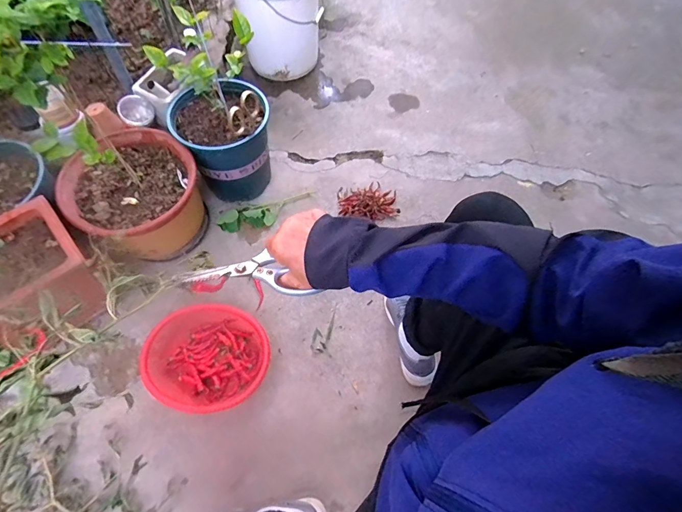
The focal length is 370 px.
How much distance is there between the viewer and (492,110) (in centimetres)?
145.4

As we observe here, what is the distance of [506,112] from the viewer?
4.808ft

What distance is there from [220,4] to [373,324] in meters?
1.339

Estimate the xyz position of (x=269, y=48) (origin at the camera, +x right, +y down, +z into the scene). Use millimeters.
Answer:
(-257, -747, 1334)

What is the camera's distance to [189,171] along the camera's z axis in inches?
36.35

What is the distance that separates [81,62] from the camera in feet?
4.195

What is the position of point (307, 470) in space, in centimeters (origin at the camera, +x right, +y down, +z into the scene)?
(-7.7, 48.7, 83.3)

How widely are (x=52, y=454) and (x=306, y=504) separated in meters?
0.587

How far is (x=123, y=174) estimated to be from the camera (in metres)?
0.905

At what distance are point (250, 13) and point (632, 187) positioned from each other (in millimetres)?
1458

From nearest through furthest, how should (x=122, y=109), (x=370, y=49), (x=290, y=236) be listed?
(x=290, y=236) → (x=122, y=109) → (x=370, y=49)

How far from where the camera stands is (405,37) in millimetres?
1683

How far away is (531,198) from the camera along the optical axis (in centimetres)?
123.5

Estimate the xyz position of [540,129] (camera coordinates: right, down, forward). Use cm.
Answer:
(77.4, -49.1, 145.1)

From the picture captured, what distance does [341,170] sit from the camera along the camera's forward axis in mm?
1239

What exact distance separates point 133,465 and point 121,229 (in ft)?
1.755

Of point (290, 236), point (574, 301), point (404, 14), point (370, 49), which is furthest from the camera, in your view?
point (404, 14)

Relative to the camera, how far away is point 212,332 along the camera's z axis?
3.090ft

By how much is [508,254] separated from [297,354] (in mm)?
680

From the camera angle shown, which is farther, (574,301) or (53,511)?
(53,511)

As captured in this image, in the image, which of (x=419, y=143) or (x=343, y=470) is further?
(x=419, y=143)

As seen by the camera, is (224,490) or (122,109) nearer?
(224,490)

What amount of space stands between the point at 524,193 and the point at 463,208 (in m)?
0.792
